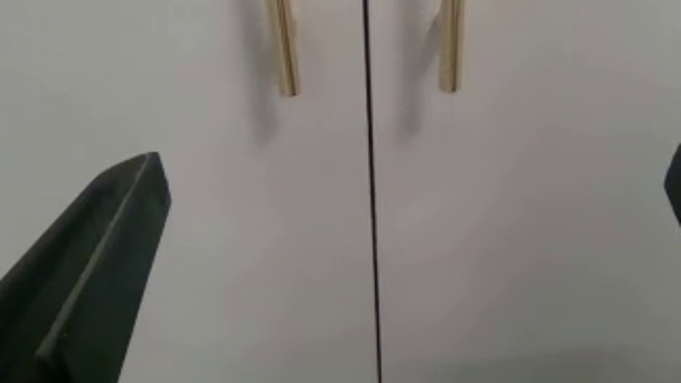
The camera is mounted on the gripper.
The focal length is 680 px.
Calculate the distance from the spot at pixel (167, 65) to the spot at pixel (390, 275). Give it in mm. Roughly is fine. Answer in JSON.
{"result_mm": 188}

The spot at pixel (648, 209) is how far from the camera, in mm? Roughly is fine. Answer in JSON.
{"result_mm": 388}

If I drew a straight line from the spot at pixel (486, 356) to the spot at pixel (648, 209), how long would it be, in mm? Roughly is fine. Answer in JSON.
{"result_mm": 163}

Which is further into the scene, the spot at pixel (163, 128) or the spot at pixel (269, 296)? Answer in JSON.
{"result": "spot at pixel (269, 296)"}

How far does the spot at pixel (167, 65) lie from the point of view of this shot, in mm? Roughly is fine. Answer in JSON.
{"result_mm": 329}

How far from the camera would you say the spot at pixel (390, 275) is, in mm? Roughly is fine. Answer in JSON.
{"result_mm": 425}

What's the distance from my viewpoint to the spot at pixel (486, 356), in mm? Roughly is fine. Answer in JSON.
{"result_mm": 481}

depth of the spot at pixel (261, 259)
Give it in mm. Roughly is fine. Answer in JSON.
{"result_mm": 414}

